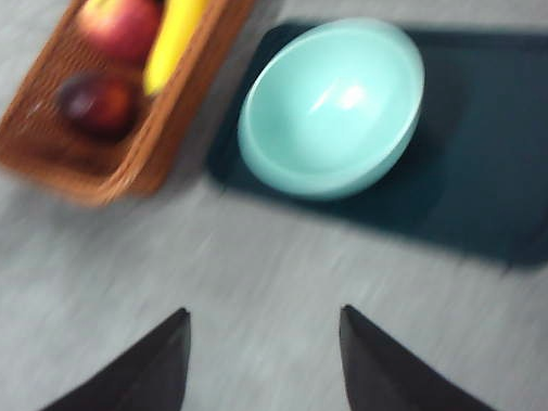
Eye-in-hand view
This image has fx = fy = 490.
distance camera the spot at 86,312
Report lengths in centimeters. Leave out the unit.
41.0
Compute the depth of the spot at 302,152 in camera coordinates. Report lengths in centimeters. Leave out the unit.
36.8
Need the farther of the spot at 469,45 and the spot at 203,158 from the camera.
spot at 203,158
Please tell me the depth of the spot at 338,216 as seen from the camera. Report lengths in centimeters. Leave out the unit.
34.8
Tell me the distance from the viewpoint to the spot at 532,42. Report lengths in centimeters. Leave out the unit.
33.7
